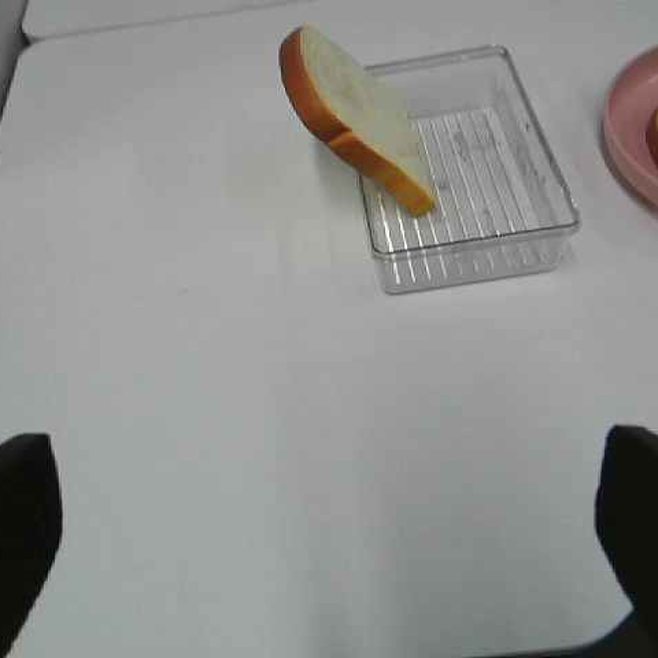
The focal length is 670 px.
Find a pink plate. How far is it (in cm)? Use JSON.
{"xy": [654, 76], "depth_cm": 54.0}
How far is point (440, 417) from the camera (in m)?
0.405
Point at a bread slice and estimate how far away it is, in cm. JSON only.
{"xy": [347, 108], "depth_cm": 44.3}
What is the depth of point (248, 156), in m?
0.556
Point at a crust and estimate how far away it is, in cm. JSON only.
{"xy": [310, 108], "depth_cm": 42.2}
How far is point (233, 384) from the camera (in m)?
0.433
